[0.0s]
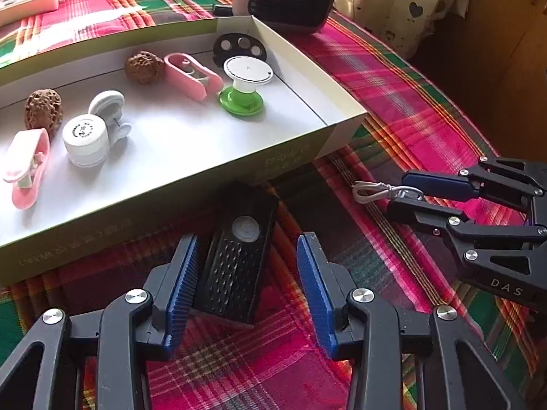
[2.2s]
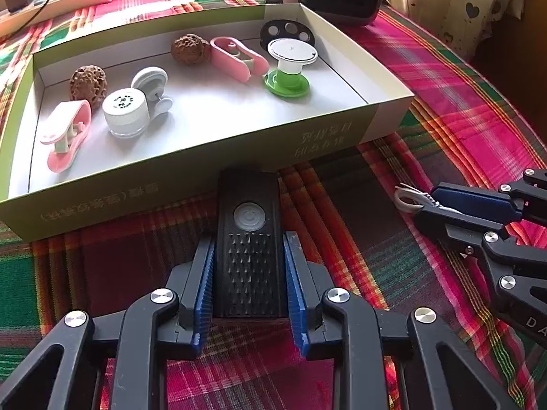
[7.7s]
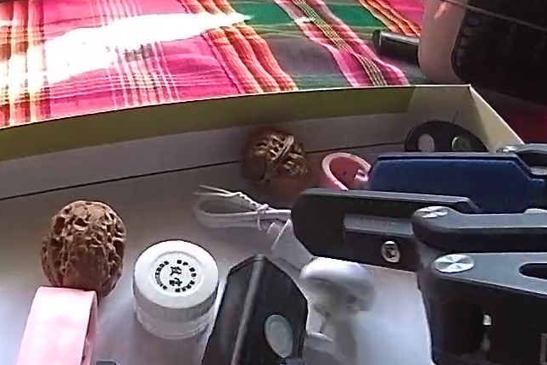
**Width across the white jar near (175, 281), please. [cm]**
2.5cm

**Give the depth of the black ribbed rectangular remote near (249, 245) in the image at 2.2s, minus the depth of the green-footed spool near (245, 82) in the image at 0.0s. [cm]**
-6.8cm

